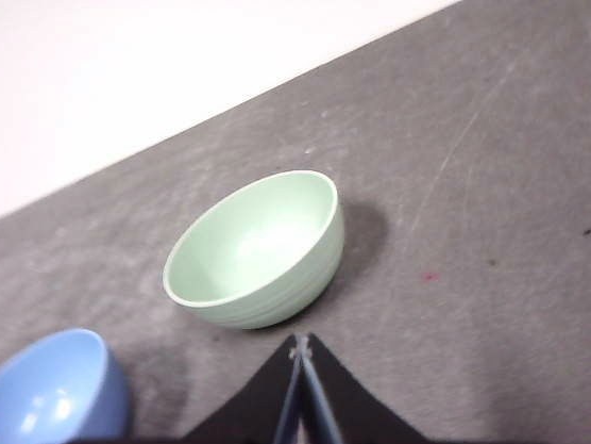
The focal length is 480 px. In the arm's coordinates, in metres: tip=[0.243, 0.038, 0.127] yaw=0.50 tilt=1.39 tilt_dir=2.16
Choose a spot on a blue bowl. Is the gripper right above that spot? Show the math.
Blue bowl: at (37, 418)
Spot straight below the gripper: below the image
Offset right in the image ≈ -0.258 m
Offset up in the image ≈ 0.132 m
Image right, in the arm's axes = (cos(yaw), sin(yaw)) = (cos(0.50), sin(0.50)) = (0.878, 0.479)
Image up, in the arm's axes = (-sin(yaw), cos(yaw)) = (-0.479, 0.878)
Move = offset right · image right + offset up · image up = -0.258 · (0.878, 0.479) + 0.132 · (-0.479, 0.878) = (-0.290, -0.008) m
Target = tip + move = (0.243, 0.038) + (-0.290, -0.008) = (-0.047, 0.030) m
Length of the move = √((-0.290)² + (-0.008)²) = 0.290 m
Lined up (within 0.02 m)? 0.290 ≥ 0.02, so no
